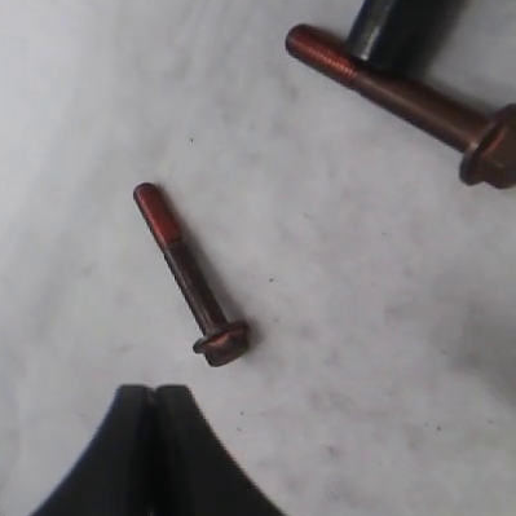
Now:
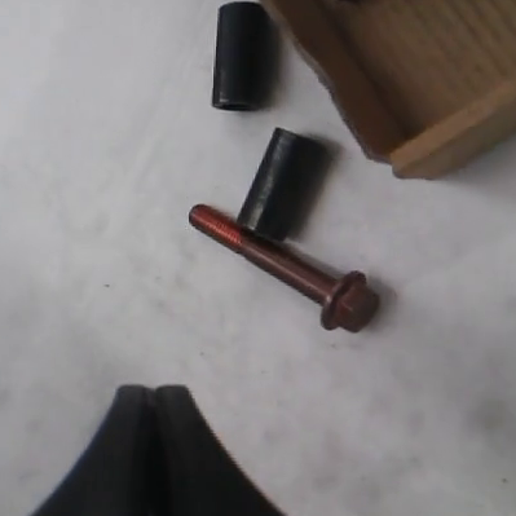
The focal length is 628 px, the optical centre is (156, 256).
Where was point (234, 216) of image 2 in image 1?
[343, 40]
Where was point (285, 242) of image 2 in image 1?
[413, 67]
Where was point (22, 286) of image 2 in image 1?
[101, 147]
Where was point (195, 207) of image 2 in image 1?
[295, 29]
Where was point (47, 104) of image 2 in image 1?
out of view
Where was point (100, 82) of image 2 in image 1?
out of view
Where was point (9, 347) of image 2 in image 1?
[93, 215]
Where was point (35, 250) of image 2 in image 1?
[111, 104]
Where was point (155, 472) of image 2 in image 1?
on the gripper
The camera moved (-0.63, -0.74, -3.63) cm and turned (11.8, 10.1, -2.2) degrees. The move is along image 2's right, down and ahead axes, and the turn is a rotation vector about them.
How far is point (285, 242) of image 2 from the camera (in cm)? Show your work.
In image 1: (413, 67)
Lens distortion: small
Corrected for the turn = (413, 67) rotated by (-11.8, -10.1, 2.2) degrees = (288, 215)
Disparity in y = 215 - 242 = -27 px
Pixels from centre = 215 - 256 = -41 px
Depth = (focal length · move down - pixels from centre · move ahead) / disparity = (628 · (-0.74) - (-41) · (-3.63)) / (-27) = (-464.72 - 148.83) / (-27) = -613.55 / (-27) = 22.7 cm
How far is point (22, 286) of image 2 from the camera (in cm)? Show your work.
In image 1: (101, 147)
Lens distortion: small
Corrected for the turn = (101, 147) rotated by (-11.8, -10.1, 2.2) degrees = (-10, 272)
Disparity in x = -10 - 22 = -32 px
Pixels from centre = -10 - 156 = -166 px
Depth = (focal length · move right - pixels from centre · move ahead) / disparity = (628 · (-0.63) - (-166) · (-3.63)) / (-32) = (-395.64 - 602.58) / (-32) = -998.22 / (-32) = 31.2 cm
